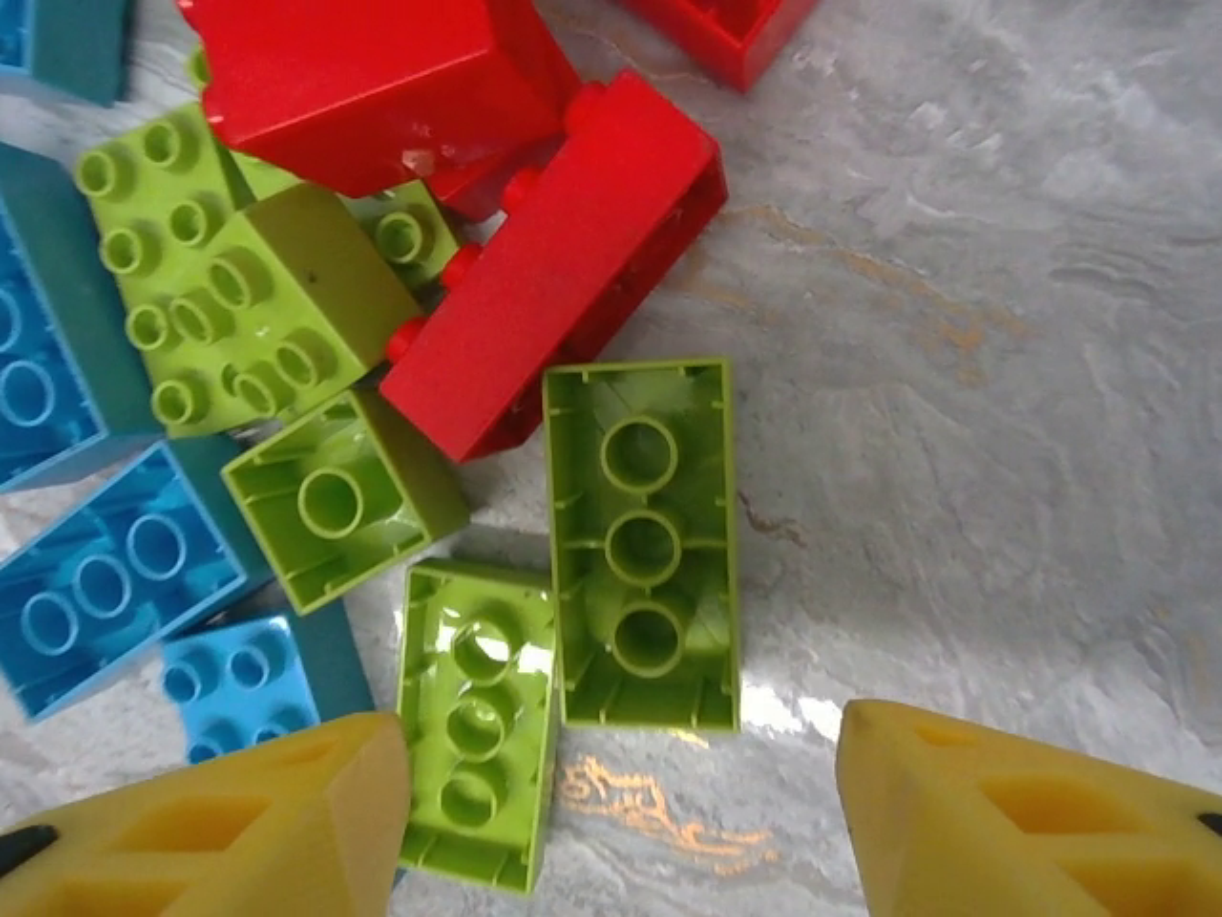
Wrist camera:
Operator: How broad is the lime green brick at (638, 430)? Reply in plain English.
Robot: Approximately 1.2 in.
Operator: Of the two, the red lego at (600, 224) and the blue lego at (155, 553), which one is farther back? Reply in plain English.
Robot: I'd go with the blue lego.
